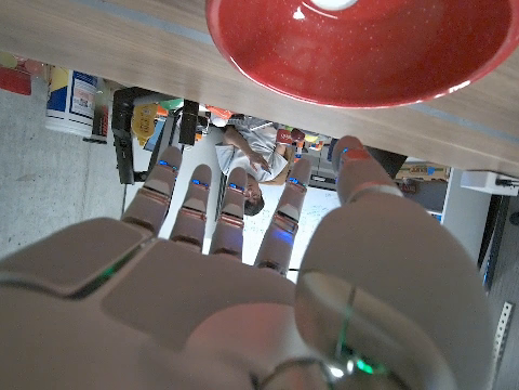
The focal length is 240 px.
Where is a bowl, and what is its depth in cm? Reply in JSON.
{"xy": [340, 53], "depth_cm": 20.3}
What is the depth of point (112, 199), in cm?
178.3
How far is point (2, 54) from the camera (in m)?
0.570
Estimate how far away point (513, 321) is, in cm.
156.8
